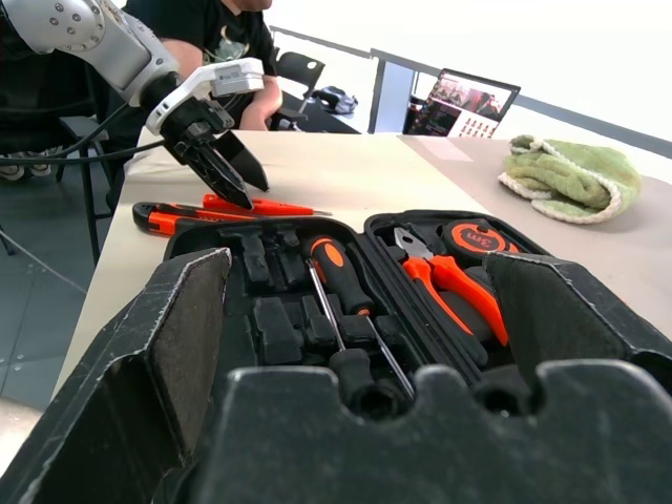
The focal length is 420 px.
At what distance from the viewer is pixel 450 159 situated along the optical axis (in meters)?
0.648

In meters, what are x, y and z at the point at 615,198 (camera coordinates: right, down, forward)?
(0.323, -0.058, 0.462)

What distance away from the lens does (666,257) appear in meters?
0.439

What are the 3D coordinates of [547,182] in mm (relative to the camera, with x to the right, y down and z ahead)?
(266, -83, 502)

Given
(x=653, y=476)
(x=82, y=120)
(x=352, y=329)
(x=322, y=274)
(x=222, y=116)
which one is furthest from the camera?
(x=82, y=120)

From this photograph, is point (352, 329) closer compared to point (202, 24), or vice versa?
point (352, 329)

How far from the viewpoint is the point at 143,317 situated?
0.063m

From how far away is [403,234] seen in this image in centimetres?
35.3

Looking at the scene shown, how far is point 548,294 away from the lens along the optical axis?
75 mm

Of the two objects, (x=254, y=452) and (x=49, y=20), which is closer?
(x=254, y=452)

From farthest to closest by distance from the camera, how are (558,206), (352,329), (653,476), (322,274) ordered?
(558,206) → (322,274) → (352,329) → (653,476)

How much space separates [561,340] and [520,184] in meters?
0.502

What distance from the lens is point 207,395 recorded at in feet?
0.256

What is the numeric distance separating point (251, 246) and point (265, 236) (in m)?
0.020

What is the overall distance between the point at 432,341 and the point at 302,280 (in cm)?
10.2

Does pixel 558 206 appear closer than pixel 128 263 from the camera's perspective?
No

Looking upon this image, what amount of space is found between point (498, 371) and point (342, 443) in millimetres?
207

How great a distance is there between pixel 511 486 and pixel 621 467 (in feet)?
0.039

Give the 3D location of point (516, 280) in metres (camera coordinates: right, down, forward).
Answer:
(0.039, 0.006, 0.087)

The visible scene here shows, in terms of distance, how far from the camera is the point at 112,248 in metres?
0.333

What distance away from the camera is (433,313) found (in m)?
0.256

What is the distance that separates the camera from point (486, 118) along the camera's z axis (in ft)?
2.968

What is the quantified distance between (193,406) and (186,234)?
254 mm
